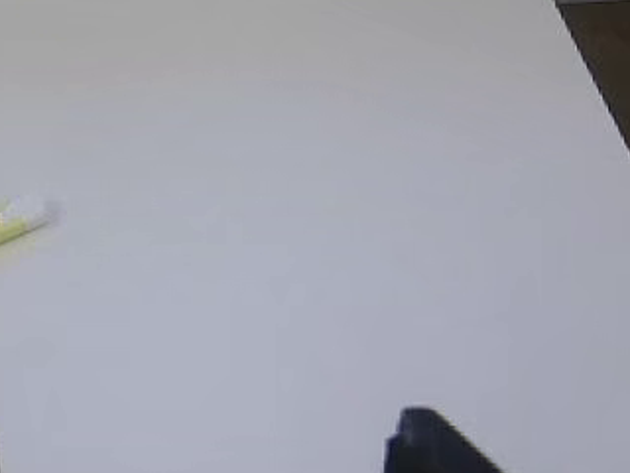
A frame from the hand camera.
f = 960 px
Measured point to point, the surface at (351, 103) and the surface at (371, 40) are 5.0 centimeters apart.
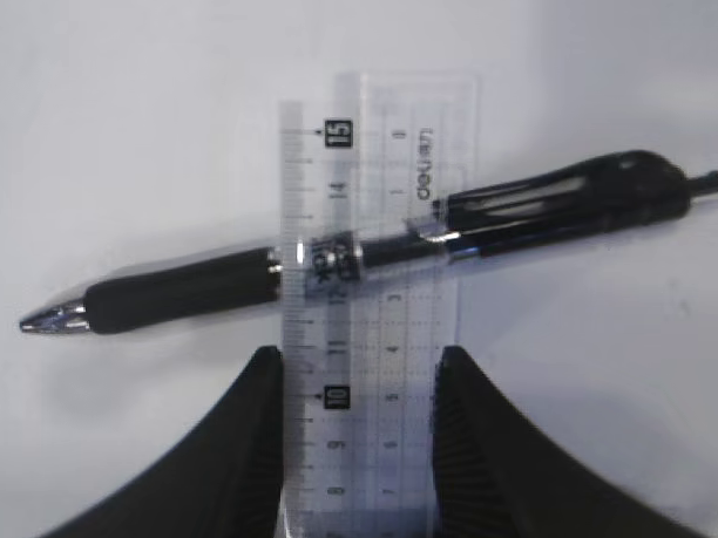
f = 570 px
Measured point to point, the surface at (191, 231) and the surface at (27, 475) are 7.2 centimeters apart.
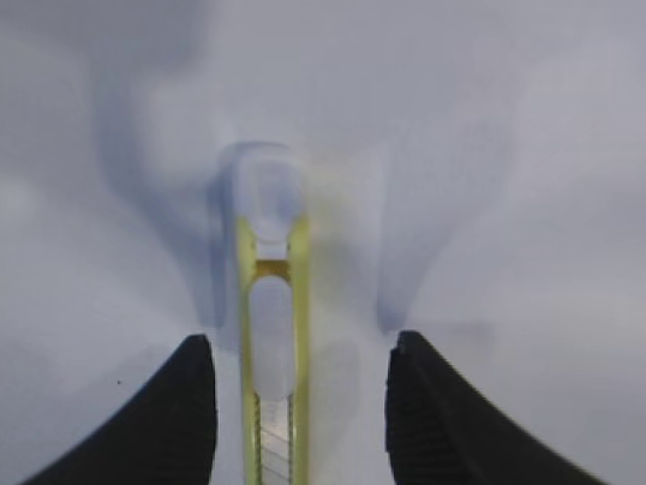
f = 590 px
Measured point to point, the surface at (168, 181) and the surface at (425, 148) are 5.4 centimeters apart.
